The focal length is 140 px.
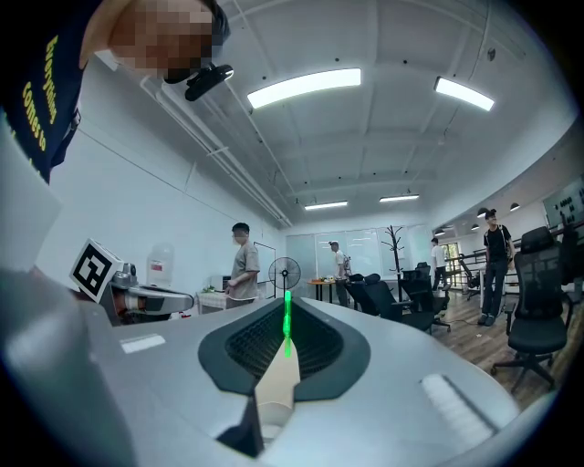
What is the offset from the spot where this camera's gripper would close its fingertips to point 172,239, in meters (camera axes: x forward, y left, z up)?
(1.396, 1.587, -0.057)

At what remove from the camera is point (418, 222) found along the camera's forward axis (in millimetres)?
3931

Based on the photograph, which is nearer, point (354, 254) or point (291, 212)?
point (354, 254)

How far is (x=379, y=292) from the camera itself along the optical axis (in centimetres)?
160.1

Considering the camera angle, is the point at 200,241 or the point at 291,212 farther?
the point at 291,212

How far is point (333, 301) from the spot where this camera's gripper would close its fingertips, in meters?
4.647

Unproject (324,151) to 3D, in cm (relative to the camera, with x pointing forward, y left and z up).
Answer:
(292.9, -76.8, 186.1)

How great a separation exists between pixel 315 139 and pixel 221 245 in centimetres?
295.4

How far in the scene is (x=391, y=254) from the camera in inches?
159.21

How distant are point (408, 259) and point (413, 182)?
8.483 ft

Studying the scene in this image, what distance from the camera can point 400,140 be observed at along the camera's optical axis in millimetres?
2374

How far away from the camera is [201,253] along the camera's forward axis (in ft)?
6.436

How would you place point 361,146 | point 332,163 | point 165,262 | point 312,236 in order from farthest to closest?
point 312,236 → point 332,163 → point 361,146 → point 165,262

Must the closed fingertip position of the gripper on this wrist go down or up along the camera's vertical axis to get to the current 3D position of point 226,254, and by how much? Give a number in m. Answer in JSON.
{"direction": "down", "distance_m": 0.409}

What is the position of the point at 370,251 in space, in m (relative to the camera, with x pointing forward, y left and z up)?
(4.277, -2.687, -0.681)

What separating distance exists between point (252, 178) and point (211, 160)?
35.10 inches

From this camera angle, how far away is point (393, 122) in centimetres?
200.1

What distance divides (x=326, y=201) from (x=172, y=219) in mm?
4665

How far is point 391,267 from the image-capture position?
392.1 cm

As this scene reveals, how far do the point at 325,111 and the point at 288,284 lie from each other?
3774 mm

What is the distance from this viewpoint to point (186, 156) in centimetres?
173.2

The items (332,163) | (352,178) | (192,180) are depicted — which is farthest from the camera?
(352,178)

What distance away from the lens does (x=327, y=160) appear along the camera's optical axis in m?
3.310

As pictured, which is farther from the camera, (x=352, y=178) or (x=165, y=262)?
(x=352, y=178)

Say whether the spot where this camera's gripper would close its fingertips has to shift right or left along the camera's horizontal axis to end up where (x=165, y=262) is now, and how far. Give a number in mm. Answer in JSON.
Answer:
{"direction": "left", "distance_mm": 1361}

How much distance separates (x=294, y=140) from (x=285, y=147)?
11.53 inches

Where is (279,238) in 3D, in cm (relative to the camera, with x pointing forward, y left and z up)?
(513.2, 44.5, -27.3)
